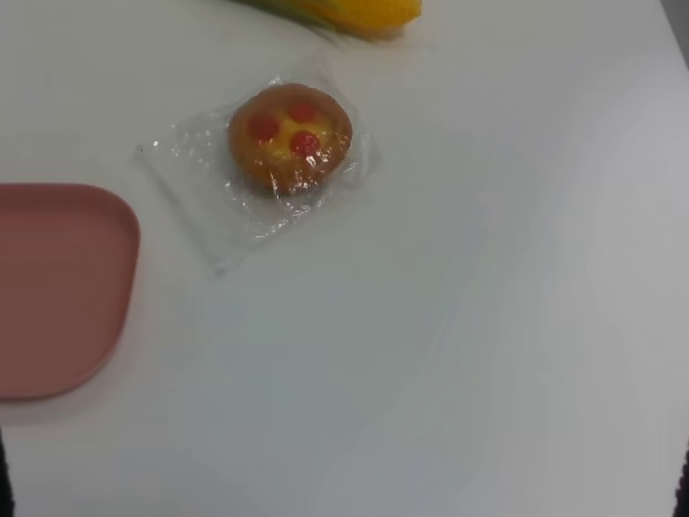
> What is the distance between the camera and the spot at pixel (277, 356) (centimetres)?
41.5 centimetres.
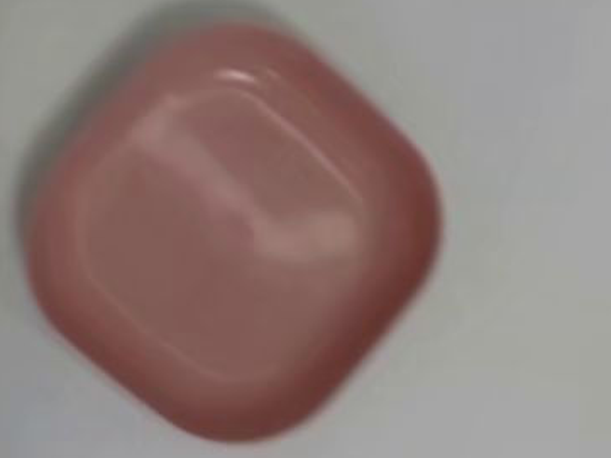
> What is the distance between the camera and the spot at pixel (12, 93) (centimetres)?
34.5 centimetres.
